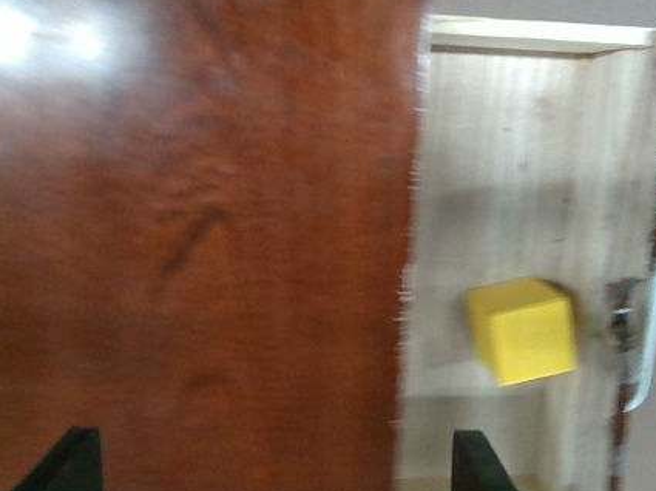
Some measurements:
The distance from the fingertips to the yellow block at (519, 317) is 24.3 cm.
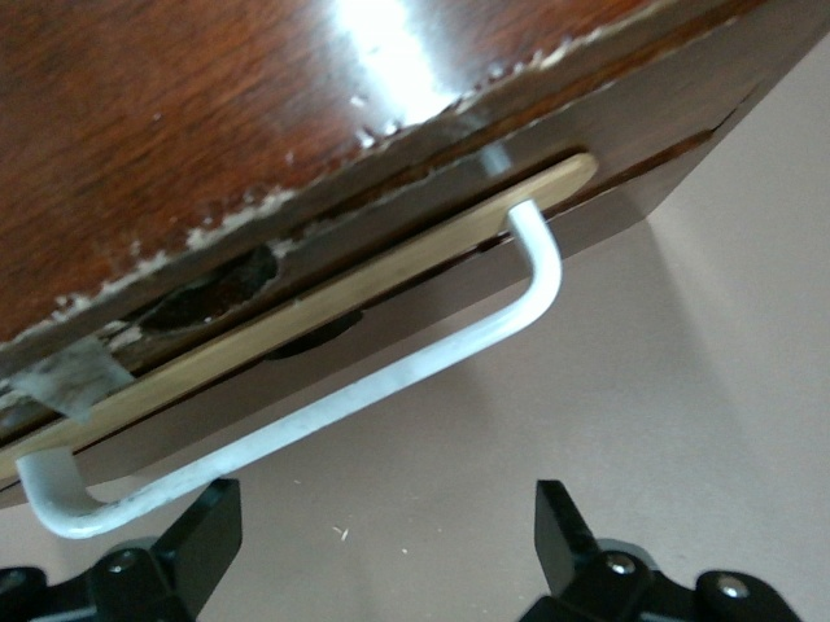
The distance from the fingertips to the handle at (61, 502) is 9.4 cm.
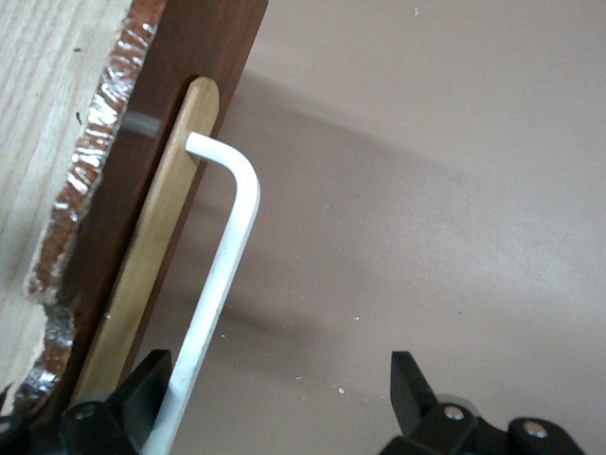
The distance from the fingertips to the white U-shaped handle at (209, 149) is 10.0 cm.
